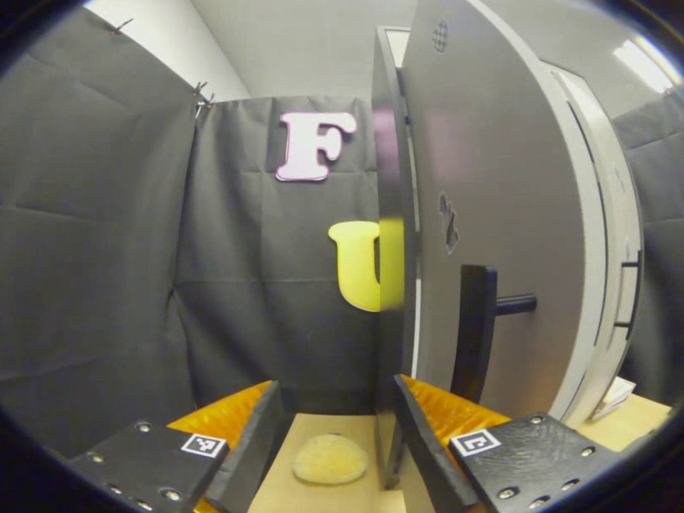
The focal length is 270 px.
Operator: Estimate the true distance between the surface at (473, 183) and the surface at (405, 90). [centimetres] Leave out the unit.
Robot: 26.8
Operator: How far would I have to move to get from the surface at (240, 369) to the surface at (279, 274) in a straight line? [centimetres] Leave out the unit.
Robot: 39.3
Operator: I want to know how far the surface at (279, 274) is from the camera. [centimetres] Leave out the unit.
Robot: 79.9
